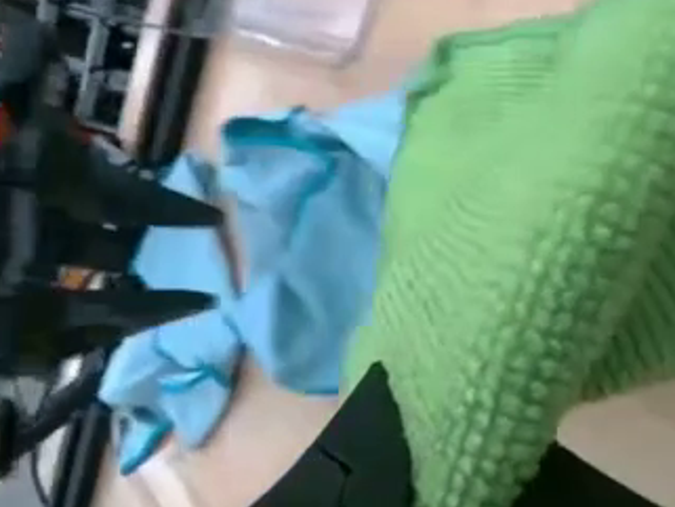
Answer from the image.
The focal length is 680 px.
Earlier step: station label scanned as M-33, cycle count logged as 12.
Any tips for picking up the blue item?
Pinch a raised fold and lift slowly.
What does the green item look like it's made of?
Soft, ribbed fabric
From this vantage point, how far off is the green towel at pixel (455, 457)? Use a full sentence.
From the viewpoint of this photo, the green towel at pixel (455, 457) is 7.7 centimeters away.
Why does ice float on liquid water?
Ice is less dense than liquid water because its molecules are spaced further apart.
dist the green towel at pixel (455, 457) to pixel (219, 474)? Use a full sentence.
From the green towel at pixel (455, 457) to pixel (219, 474) it is 46.7 centimeters.
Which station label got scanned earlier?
The station label scanned was M-33.
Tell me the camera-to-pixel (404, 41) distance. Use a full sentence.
The camera is separated from pixel (404, 41) by 41.1 centimeters.
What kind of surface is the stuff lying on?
It's all on a light tan, smooth tabletop.
